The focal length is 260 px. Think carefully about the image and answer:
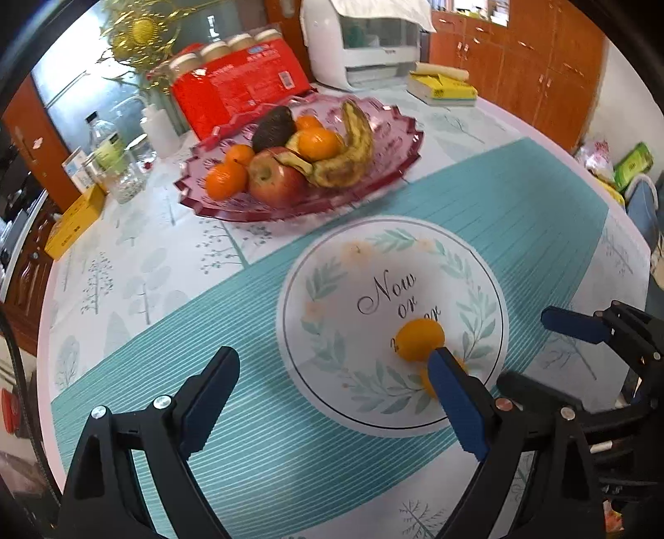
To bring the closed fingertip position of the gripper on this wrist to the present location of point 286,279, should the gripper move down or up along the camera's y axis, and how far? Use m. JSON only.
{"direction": "up", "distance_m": 0.036}

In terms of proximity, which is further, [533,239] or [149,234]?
[149,234]

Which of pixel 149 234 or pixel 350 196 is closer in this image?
pixel 350 196

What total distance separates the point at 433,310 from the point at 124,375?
311mm

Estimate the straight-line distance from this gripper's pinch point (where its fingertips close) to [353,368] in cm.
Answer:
6.3

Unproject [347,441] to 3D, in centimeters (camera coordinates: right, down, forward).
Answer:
(1.2, 11.3, 15.5)

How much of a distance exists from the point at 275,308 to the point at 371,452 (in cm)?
13.9

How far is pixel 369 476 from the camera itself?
0.458 ft

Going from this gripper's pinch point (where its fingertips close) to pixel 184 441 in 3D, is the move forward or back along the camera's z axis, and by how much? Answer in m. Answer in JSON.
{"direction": "back", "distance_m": 0.074}

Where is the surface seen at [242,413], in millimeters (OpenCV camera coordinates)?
(-68, 103, 171)

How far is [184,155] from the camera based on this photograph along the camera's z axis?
1.322 feet

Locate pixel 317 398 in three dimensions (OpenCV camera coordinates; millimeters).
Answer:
(-10, 86, 174)

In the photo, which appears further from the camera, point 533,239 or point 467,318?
point 533,239

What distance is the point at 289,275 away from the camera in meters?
0.230

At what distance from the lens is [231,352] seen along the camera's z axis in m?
0.103

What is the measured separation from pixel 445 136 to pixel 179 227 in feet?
1.384

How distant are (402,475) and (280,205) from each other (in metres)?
0.256

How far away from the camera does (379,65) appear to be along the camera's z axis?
42.0 cm

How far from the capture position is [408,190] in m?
0.274

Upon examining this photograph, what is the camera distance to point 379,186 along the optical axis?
0.182 m

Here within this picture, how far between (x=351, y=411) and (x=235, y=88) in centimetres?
52.6

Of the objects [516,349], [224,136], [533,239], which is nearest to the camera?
[516,349]

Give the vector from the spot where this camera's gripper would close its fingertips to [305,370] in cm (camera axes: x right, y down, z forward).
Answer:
(-1.9, 3.3, 5.5)

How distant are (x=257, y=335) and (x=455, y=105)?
581mm

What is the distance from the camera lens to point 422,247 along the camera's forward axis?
0.760ft

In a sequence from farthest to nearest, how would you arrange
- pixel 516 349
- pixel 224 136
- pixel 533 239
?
1. pixel 224 136
2. pixel 533 239
3. pixel 516 349

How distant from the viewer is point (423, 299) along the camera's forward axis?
205 millimetres
